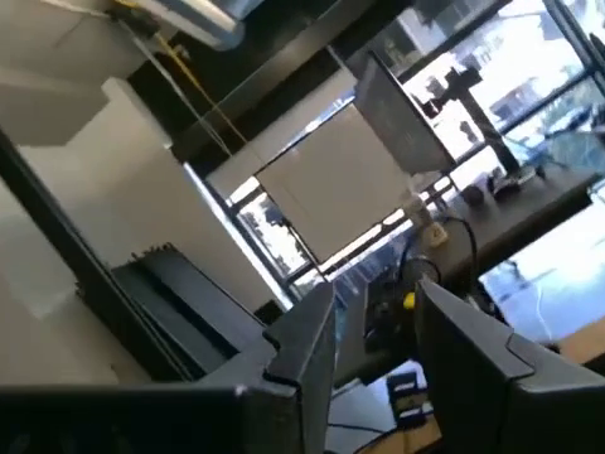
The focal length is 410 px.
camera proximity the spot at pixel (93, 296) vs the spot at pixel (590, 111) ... the spot at pixel (93, 296)
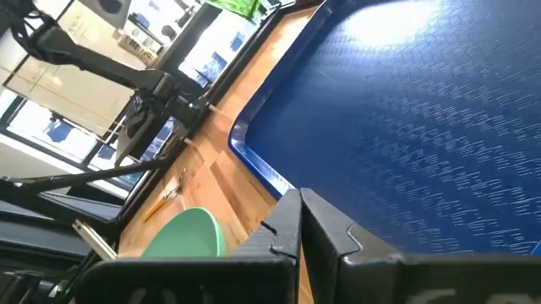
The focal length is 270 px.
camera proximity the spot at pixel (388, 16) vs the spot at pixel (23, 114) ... the spot at pixel (388, 16)
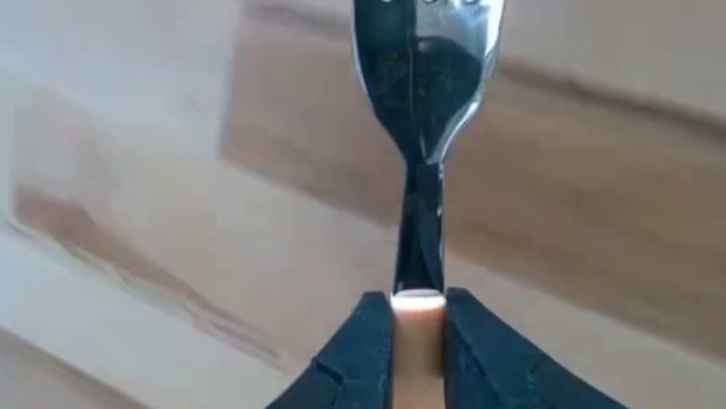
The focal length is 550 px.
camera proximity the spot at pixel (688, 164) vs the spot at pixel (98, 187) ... the spot at pixel (688, 164)
